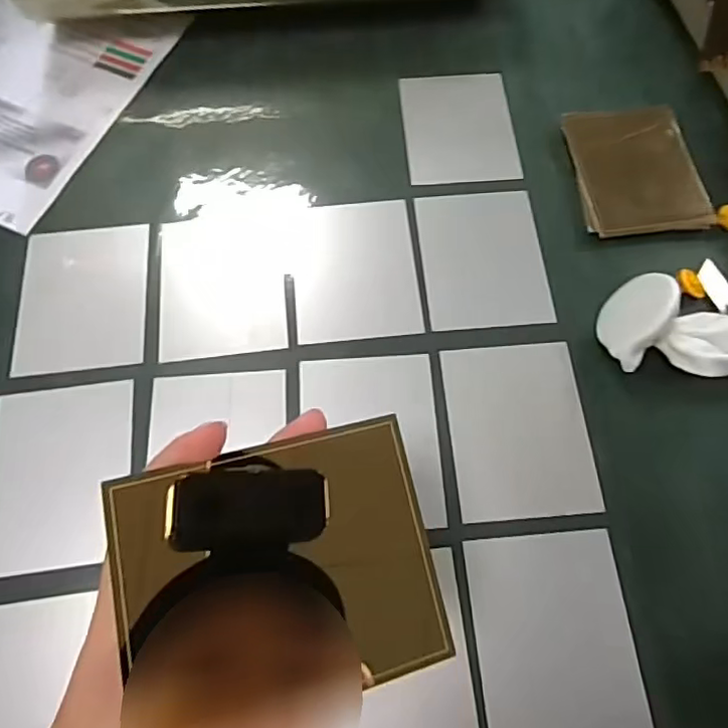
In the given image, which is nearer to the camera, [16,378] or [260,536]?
[16,378]

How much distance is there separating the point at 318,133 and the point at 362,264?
4.41 inches

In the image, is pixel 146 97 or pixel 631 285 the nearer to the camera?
pixel 631 285

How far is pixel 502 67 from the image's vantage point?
0.431m

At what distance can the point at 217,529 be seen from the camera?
1.375ft

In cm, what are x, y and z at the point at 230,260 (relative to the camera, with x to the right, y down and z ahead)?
(-8.9, -7.1, 39.1)

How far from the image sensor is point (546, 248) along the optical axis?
39.1 centimetres

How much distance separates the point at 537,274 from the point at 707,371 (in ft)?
0.370

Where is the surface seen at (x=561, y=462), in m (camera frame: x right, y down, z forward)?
(0.115, 0.054, 0.354)

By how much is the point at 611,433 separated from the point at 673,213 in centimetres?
15.7

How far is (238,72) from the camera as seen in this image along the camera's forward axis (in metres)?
0.438

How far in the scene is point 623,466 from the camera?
35.0 centimetres

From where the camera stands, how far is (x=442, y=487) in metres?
0.348

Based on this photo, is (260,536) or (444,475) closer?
(444,475)

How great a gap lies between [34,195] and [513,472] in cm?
36.6

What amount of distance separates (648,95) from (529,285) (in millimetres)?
188

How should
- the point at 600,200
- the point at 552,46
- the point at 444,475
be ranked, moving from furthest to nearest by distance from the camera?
the point at 552,46, the point at 600,200, the point at 444,475

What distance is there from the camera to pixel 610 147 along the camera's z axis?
15.81 inches

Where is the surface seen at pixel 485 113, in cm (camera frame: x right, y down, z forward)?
(9.1, -18.9, 42.1)

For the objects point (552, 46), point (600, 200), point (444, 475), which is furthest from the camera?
point (552, 46)

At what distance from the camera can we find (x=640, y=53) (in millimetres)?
439

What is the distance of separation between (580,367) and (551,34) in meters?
0.278

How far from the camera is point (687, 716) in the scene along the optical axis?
0.316 metres
